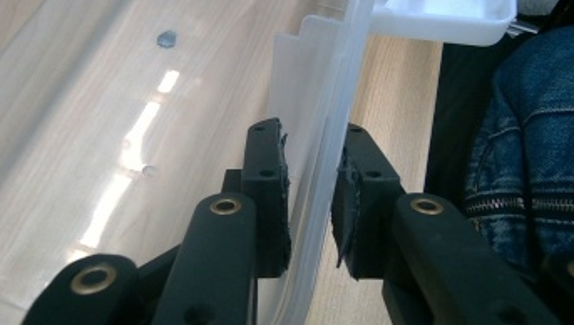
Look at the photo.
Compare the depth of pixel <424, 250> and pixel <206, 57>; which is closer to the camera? For pixel <424, 250> versus pixel <206, 57>, closer to the camera is pixel <424, 250>.
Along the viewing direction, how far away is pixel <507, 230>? The camera sees pixel <507, 230> at a depth of 198 millimeters.
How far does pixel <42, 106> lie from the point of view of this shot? The image puts pixel <42, 106> at a depth of 188 millimeters.
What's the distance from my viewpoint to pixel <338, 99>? The range from the camera to pixel <338, 99> is 94 millimeters.
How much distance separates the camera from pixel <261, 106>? Measured from the camera, pixel <261, 106> is 199 millimeters away.
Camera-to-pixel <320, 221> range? The range from the camera to pixel <320, 221> is 93 millimeters.
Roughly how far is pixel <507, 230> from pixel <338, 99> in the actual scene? Taking depth into account, pixel <507, 230> and pixel <338, 99> are 157 millimeters apart.
